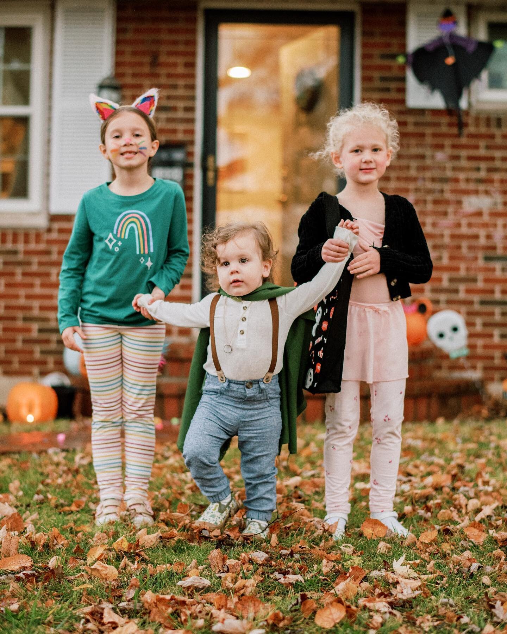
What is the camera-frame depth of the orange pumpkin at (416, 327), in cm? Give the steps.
Edges: (415, 312), (417, 345)
Actual size across the view ≈ 27.7 cm
Size in the image = √((417 − 415)² + (345 − 312)²) = 33 px
Focal length ≈ 700 px
Distance from the camera = focal length × actual size ÷ size in the image = 700 × 27.7 ÷ 33 = 587.6 cm
